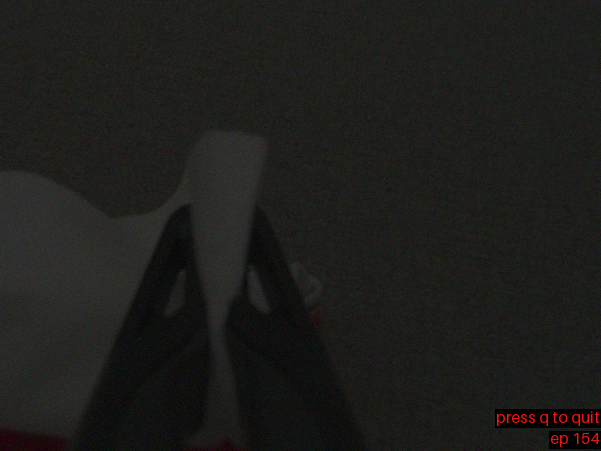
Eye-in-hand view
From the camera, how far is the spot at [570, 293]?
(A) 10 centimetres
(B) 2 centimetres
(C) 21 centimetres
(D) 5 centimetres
C
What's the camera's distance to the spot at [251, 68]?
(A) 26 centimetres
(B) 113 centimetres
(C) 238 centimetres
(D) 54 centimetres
A
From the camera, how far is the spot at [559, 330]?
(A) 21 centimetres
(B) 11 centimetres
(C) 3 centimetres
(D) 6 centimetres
A
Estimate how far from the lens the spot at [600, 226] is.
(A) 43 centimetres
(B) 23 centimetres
B
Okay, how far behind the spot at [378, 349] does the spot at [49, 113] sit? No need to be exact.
4 centimetres
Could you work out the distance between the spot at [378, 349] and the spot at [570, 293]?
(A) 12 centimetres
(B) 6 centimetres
B
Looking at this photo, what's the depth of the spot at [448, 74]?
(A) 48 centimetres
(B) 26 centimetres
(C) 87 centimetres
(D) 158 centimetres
B
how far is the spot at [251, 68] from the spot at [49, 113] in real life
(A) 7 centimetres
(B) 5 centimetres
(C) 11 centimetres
A
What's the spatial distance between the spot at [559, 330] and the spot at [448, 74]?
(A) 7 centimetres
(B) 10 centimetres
B
